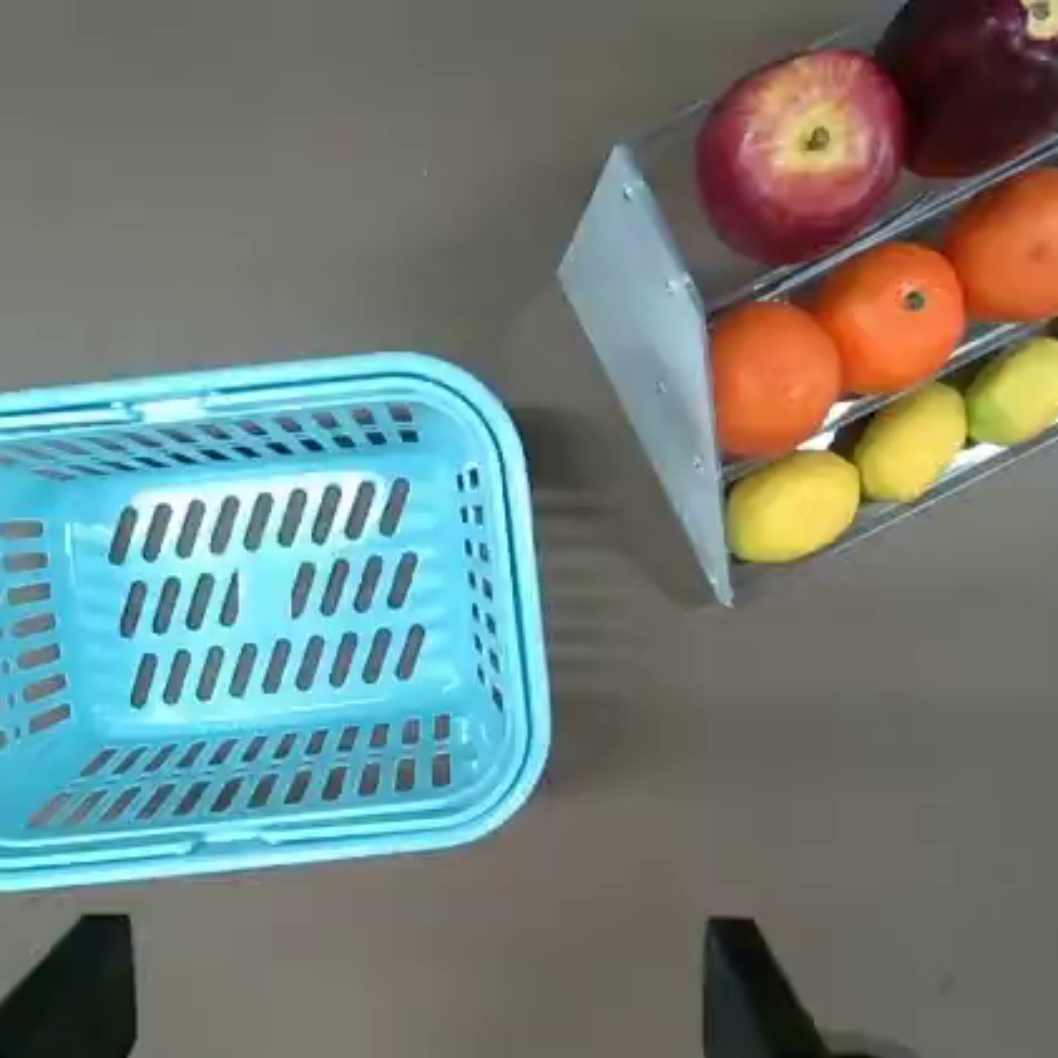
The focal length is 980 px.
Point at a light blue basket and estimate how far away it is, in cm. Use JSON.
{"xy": [202, 621], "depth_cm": 63.1}
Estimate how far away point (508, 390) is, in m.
0.62
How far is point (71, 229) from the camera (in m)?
0.60
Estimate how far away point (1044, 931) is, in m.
0.67
